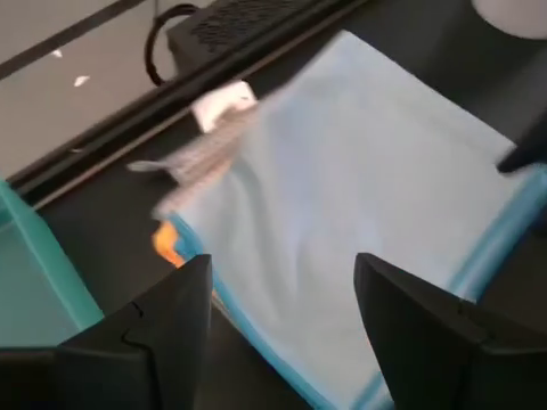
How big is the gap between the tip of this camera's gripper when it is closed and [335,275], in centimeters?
12.9

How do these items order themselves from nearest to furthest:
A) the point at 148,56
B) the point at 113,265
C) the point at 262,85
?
the point at 113,265
the point at 262,85
the point at 148,56

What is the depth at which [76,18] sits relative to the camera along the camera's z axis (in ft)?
4.77

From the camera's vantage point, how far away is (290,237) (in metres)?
0.23

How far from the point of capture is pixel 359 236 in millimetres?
240

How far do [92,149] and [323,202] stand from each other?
0.18m

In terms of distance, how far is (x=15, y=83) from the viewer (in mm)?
1327

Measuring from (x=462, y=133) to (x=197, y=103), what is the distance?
0.674ft

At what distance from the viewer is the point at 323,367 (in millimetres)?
215

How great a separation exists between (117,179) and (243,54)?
0.15 m

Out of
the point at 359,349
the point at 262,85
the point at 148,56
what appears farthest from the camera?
the point at 148,56

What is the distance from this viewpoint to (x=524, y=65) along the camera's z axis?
1.126 ft

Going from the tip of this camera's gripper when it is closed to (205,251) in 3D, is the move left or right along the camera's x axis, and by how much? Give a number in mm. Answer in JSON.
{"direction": "left", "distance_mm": 46}

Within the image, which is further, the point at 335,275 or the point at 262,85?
the point at 262,85

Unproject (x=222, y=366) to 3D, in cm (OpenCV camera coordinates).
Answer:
(-3.4, 10.6, 23.9)

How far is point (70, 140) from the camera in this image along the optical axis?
10.77 inches

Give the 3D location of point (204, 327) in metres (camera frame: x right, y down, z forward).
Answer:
(-0.018, 0.031, 0.093)

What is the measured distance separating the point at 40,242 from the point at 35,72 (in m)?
1.47

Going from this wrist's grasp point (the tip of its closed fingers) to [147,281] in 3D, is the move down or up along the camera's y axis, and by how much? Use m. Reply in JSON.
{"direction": "down", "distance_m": 0.035}

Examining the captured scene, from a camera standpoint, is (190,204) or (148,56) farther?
(148,56)

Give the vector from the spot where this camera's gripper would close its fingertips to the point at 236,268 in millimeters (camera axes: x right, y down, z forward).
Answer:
(-27, 19, 118)

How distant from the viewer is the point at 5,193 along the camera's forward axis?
21.5 cm

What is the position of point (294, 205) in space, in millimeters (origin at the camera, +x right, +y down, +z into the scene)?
(13, 0, 241)

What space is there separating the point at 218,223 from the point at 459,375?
181 mm

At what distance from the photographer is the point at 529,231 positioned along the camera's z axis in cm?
28.4

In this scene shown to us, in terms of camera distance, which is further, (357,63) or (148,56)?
(148,56)

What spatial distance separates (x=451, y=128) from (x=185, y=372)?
262 millimetres
